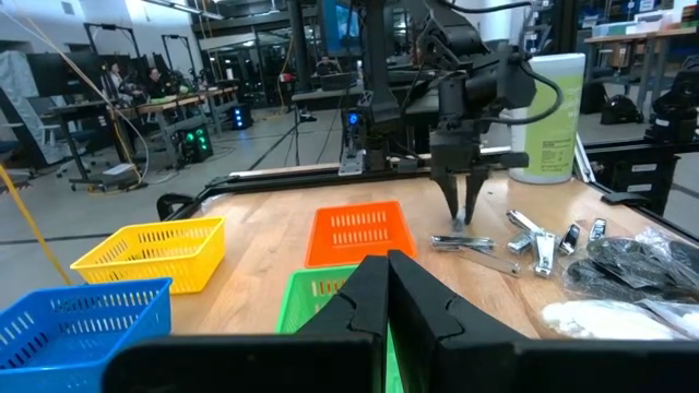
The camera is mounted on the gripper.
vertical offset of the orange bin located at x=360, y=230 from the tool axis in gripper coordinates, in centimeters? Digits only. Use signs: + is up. -15
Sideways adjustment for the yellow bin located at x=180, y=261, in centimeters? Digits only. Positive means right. -21
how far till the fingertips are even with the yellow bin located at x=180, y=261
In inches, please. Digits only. 10
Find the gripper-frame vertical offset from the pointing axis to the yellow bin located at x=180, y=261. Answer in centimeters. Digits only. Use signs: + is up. -15
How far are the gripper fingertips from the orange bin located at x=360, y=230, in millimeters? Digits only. 380
